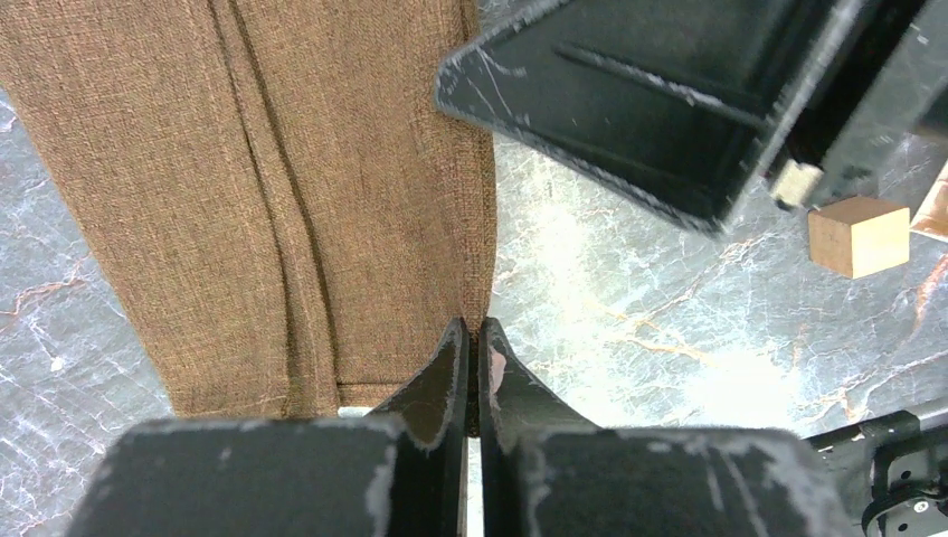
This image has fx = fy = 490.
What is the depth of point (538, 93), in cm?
11.7
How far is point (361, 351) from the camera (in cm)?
20.6
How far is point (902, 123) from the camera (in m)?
0.09
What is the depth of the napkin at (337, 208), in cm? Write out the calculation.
Real size ≈ 15.2 cm
Opposite edges: (68, 208), (495, 208)
Size in pixels = 495 − 68 = 427 px
Depth = focal length × real size / size in pixels = 490 × 15.2 / 427 = 17.4 cm
